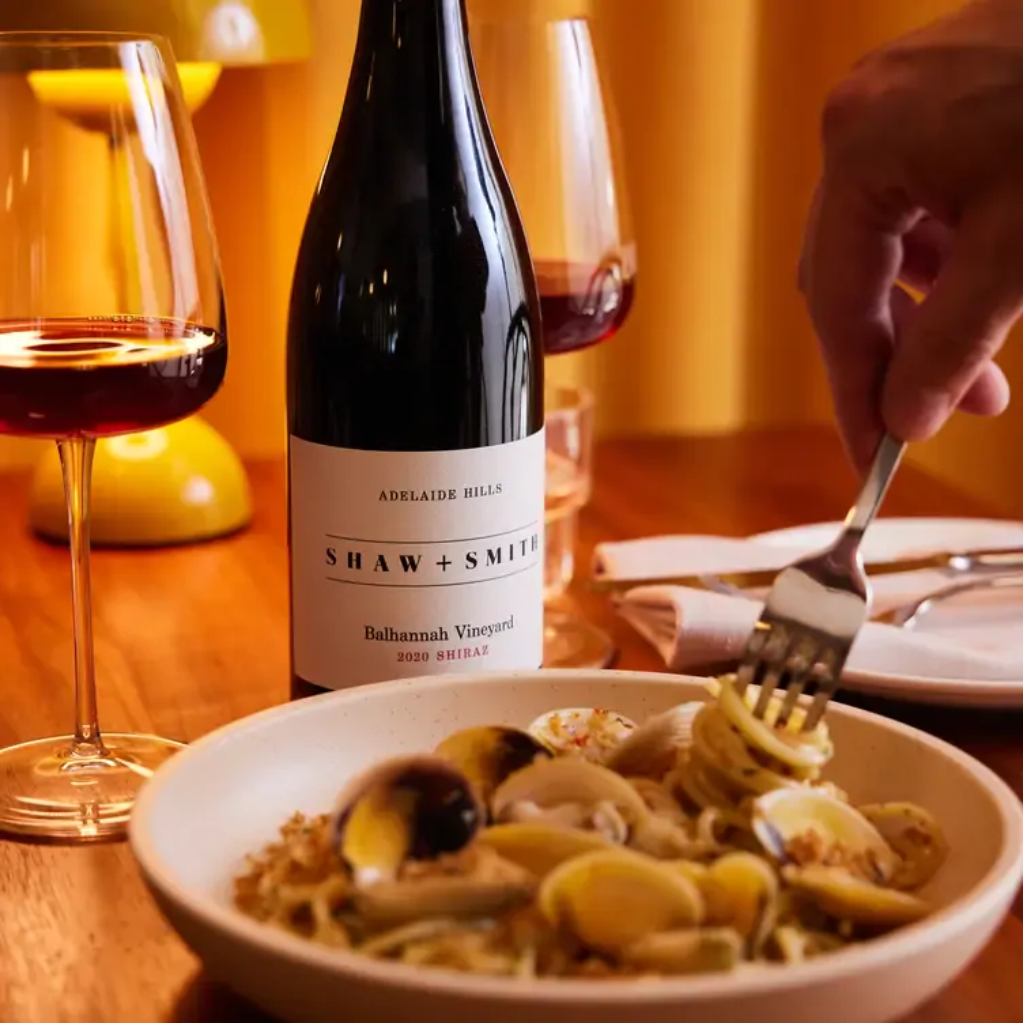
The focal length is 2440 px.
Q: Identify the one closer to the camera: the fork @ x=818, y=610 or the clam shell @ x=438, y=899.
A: clam shell
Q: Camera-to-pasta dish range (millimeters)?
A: 589
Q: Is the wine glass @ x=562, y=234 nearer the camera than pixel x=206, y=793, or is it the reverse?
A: pixel x=206, y=793
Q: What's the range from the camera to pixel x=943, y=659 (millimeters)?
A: 850
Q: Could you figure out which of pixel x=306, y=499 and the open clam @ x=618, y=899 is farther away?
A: pixel x=306, y=499
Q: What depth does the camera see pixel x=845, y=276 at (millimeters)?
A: 910
